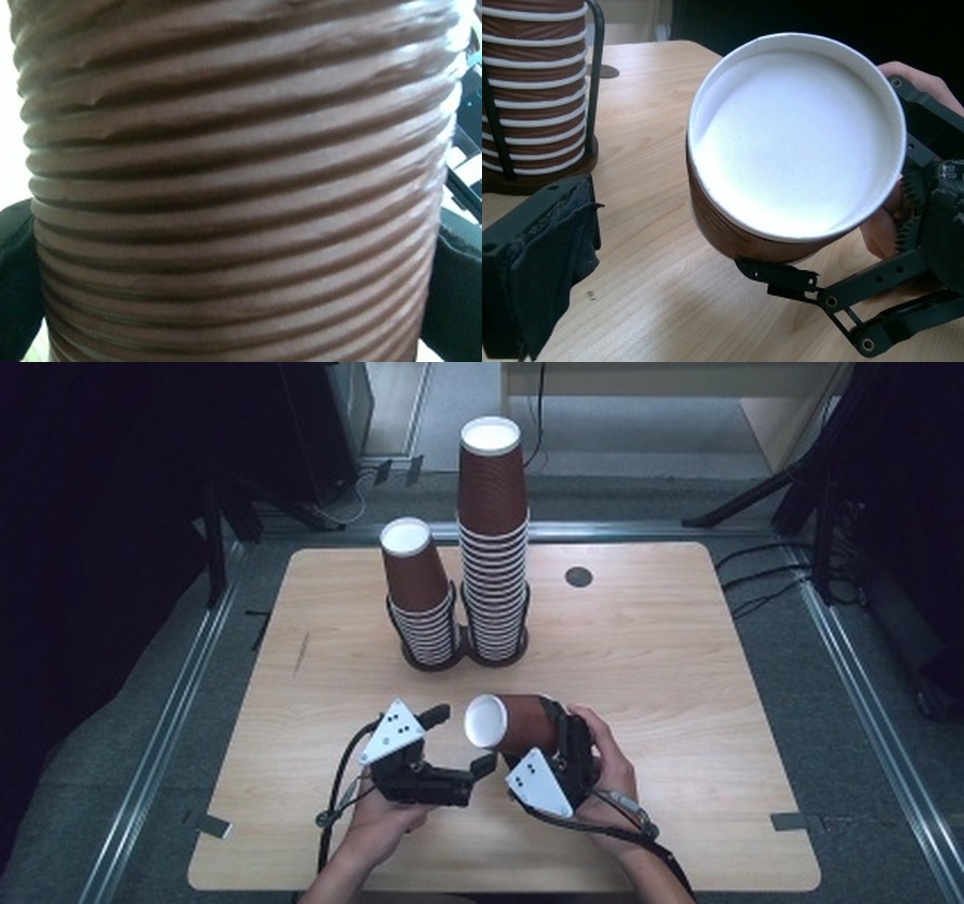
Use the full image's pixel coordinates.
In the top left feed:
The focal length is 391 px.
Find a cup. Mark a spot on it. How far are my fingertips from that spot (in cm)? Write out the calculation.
Where the fingertips would meet: at (217, 215), depth ~ 11.2 cm
Cup: at (237, 194), depth ~ 4.8 cm
Ahead = object depth - fingertip depth = 4.8 - 11.2 = -6.4 cm
Right of the fingertips ~ -0.3 cm
Down from the fingertips ~ -0.6 cm
Total distance = sqrt(ahead**2 + right**2 + down**2) = sqrt((-6.4)**2 + (-0.3)**2 + (-0.6)**2) = 6.4 cm
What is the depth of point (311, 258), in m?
0.052
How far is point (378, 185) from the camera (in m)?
0.052
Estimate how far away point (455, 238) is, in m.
0.073
